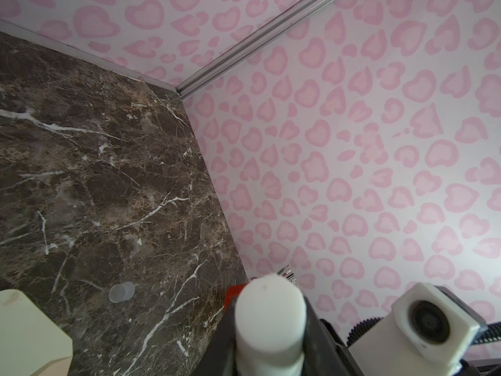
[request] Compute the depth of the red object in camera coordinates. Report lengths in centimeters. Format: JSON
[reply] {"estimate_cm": 55.9}
